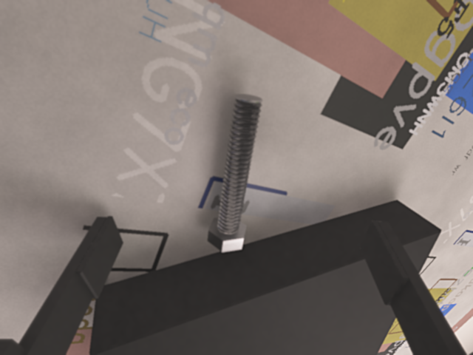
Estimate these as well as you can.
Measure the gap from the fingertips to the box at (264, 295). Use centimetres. About 3.3 centimetres.
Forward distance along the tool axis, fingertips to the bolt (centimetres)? Around 1.1 centimetres forward.
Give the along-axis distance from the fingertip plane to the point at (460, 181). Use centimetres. Around 7.7 centimetres to go.
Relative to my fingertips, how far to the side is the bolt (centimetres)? Best guess: 0.2 centimetres left.
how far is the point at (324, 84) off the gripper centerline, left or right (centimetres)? 3.3 centimetres right.
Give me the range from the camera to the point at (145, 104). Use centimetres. About 8.6 centimetres from the camera.
